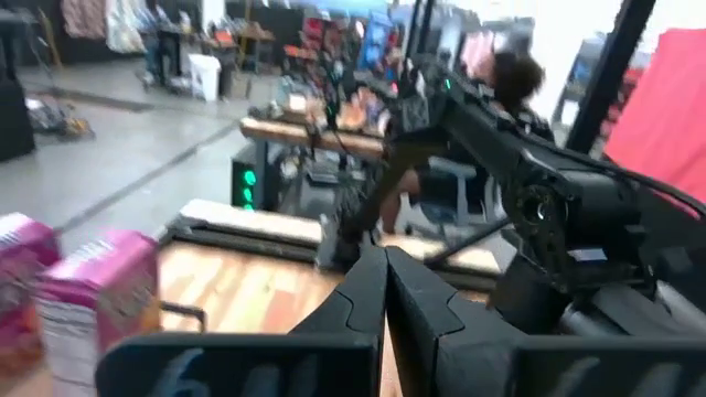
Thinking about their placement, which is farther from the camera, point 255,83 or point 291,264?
point 255,83

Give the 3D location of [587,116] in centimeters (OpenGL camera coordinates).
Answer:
(39.7, 14.6, -60.5)

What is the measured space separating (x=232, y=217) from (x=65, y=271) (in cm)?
62.4

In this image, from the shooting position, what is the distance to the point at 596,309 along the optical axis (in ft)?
0.76

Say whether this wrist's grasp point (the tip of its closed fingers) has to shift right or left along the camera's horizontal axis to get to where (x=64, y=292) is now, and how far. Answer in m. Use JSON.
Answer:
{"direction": "left", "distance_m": 0.193}

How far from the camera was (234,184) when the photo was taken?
7.629 feet

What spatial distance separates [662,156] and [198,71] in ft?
17.59

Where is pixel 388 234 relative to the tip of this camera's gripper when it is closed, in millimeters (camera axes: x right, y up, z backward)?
(77, -65, -813)

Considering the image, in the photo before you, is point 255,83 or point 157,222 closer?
point 157,222

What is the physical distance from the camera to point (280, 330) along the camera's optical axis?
22.52 inches

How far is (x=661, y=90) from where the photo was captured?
2.94m

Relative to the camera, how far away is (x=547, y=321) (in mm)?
267

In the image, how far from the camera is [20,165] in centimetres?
273.5

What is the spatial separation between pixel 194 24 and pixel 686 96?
548.9 centimetres

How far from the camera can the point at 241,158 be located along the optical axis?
2267 millimetres

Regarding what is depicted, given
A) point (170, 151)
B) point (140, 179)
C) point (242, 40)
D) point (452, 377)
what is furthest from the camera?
point (242, 40)

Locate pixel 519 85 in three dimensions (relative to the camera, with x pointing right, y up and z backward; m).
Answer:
(0.780, 0.554, -1.690)

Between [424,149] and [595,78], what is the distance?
0.35m

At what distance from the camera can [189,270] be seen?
67.0 cm

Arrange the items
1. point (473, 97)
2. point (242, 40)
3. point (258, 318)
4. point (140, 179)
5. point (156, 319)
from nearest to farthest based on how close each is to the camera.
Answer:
point (156, 319)
point (473, 97)
point (258, 318)
point (140, 179)
point (242, 40)

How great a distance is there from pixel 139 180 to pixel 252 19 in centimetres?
317.4

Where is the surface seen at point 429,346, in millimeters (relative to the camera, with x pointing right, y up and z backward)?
(13, -26, -64)

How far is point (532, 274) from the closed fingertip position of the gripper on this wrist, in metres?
0.21

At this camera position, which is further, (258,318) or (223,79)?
(223,79)

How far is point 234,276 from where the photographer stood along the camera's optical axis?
0.67 m

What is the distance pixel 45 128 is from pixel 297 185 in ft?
8.19

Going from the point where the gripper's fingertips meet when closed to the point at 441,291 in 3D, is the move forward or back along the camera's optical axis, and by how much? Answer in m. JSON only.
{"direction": "back", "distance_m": 0.035}
